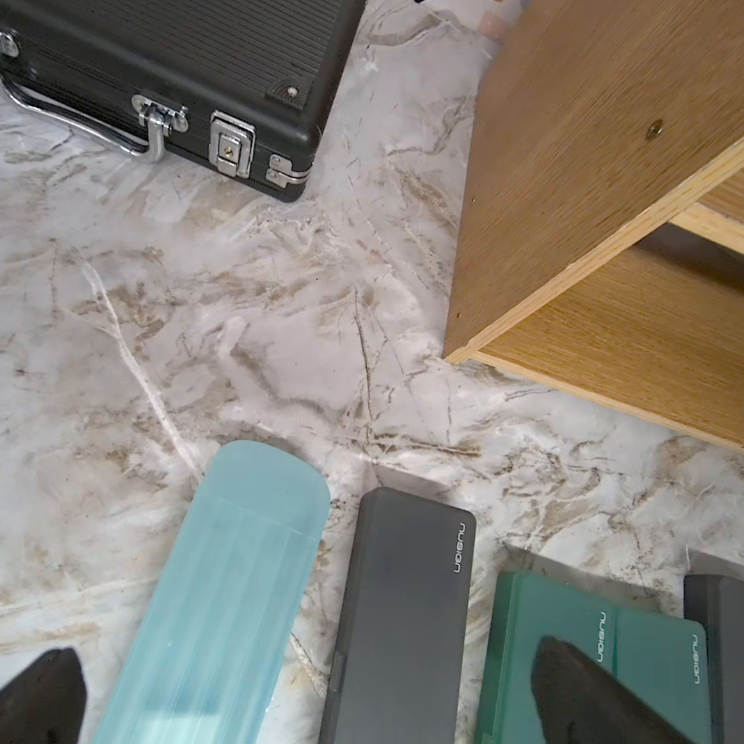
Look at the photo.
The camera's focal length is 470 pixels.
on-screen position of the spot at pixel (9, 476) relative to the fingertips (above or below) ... Above
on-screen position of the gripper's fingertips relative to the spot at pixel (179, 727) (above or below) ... Above
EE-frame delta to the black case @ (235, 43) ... Left 1.7 inches, up 5.6 inches, forward 11.1 inches
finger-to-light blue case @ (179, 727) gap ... 7.5 inches
